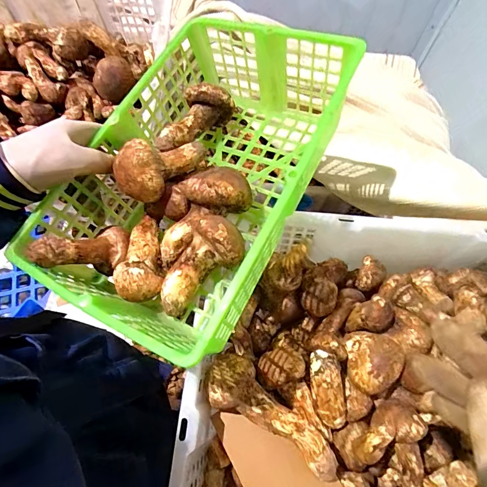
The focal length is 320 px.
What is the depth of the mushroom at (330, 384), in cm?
34.9
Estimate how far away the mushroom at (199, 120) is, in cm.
39.3
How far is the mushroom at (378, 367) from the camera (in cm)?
36.0
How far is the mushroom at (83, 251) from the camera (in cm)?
31.7
